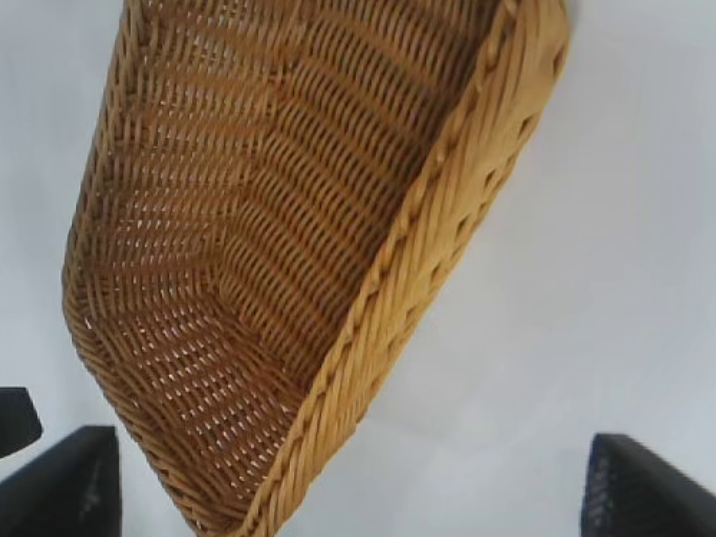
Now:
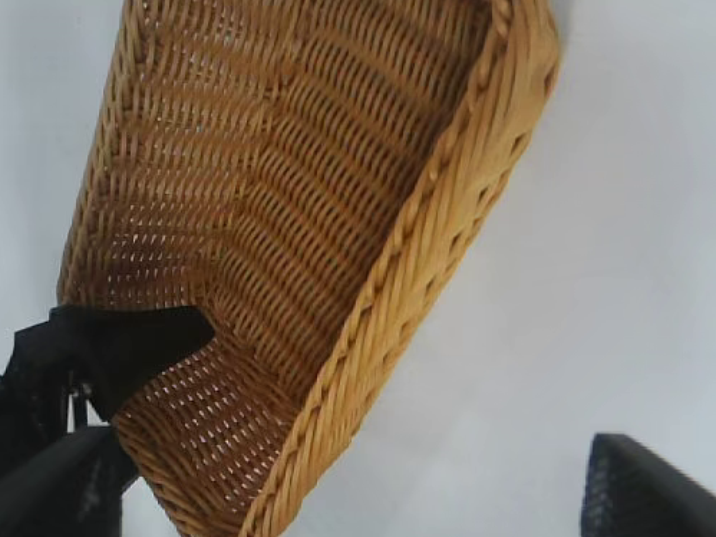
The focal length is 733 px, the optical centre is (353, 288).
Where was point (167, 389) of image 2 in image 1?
[172, 376]
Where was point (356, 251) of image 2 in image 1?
[361, 237]
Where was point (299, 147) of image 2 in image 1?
[304, 131]
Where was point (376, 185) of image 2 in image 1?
[382, 170]
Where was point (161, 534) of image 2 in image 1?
[166, 517]
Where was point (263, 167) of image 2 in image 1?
[268, 151]
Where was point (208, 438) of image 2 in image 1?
[214, 425]
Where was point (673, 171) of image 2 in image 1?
[684, 155]
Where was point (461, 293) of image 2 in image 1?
[467, 279]
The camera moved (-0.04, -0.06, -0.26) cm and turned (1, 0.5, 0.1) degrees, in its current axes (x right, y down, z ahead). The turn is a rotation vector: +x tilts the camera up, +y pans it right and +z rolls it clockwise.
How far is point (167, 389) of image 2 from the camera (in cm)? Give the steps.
Same point in image 1: (172, 376)
Lens distortion: small
With the camera's turn undone = (172, 376) rotated by (-1, -0.5, -0.1) degrees = (165, 390)
Disparity in x = 165 - 167 = -2 px, too small to triangulate
Depth by eye ≈ 37.0 cm
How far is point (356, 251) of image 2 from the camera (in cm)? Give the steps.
Same point in image 1: (361, 237)
Lens distortion: small
With the camera's turn undone = (361, 237) rotated by (-1, -0.5, -0.1) degrees = (355, 250)
Disparity in x = 355 - 356 = -1 px, too small to triangulate
Depth by eye ≈ 34.5 cm
